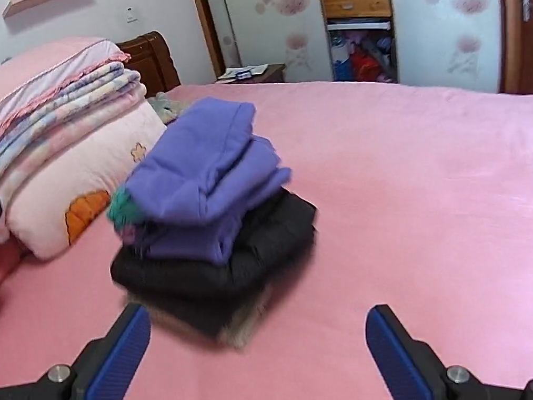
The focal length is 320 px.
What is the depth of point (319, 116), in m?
1.15
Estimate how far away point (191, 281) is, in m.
0.45
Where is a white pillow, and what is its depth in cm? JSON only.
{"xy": [47, 214], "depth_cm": 73.5}
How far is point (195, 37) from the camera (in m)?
2.12
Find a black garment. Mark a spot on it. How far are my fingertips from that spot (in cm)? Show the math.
Where the fingertips would meet: pixel (261, 309), depth: about 12.9 cm
Black garment: pixel (278, 231), depth: about 50.7 cm
Forward = object depth - fingertip depth = 50.7 - 12.9 = 37.8 cm
Right of the fingertips: about 3.0 cm
Down from the fingertips: about -1.9 cm
Distance = sqrt(forward^2 + right^2 + down^2) = sqrt(37.8^2 + 3.0^2 + (-1.9)^2) = 38.0 cm
